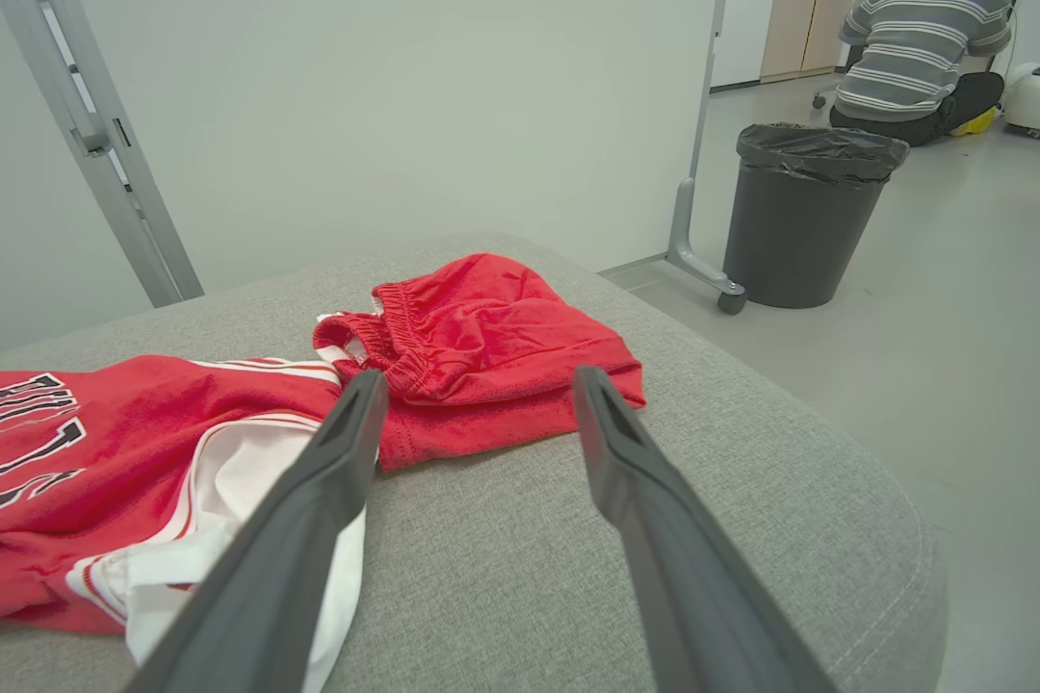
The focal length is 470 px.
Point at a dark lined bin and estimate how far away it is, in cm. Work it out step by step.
Location: (804, 231)
Opposite edges: (806, 308), (824, 127)
Apparent size = √((824 − 806)² + (308 − 127)²) = 182 px
Real size ≈ 36.9 cm
Distance = focal length × real size ÷ apparent size = 470 × 36.9 ÷ 182 = 95.3 cm
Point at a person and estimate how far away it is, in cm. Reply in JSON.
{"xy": [915, 58], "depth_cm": 186.1}
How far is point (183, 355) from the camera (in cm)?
34.9
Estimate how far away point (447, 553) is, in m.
0.210
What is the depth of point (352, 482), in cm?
8.5
